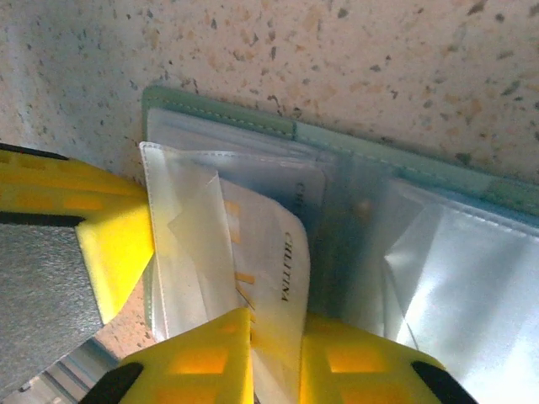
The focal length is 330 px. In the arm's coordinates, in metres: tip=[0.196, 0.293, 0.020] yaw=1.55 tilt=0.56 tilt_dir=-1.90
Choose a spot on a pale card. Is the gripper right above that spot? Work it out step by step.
Pale card: pixel (274, 253)
Spot straight below the gripper: (275, 327)
Offset right in the picture ≈ -0.001 m
Offset up in the picture ≈ 0.022 m
Picture right, in the arm's axes = (cos(yaw), sin(yaw)) = (cos(1.55), sin(1.55)) = (0.021, 1.000)
Picture up, in the arm's axes = (-sin(yaw), cos(yaw)) = (-1.000, 0.021)
Move = offset right * picture right + offset up * picture up = -0.001 * (0.021, 1.000) + 0.022 * (-1.000, 0.021) = (-0.022, -0.001) m
New position = tip + move = (0.196, 0.293) + (-0.022, -0.001) = (0.174, 0.292) m
Length of the move = sqrt((-0.022)^2 + (-0.001)^2) = 0.022 m
Lined up (within 0.02 m)? 0.022 >= 0.02, so no
